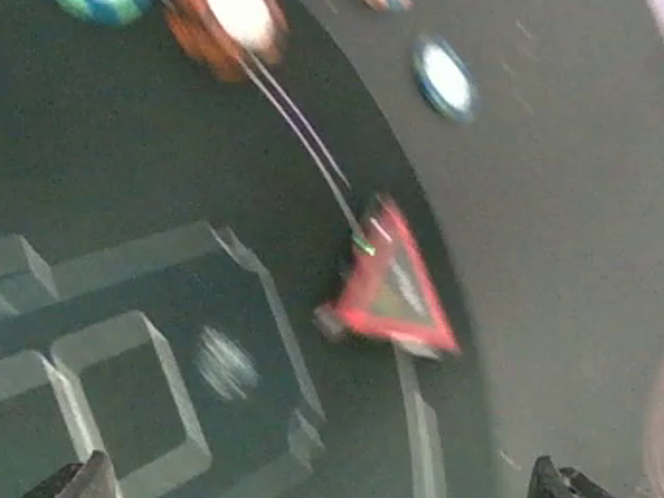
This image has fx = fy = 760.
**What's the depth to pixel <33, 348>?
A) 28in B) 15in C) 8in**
C

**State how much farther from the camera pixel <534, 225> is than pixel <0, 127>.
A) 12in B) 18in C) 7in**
C

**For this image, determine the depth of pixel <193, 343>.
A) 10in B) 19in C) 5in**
A

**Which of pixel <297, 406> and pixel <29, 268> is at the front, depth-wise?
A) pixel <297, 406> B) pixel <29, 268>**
B

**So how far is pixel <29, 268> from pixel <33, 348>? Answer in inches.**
1in

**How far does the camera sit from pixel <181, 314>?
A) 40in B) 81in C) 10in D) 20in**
C

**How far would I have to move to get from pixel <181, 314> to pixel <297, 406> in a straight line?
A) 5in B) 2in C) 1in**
B

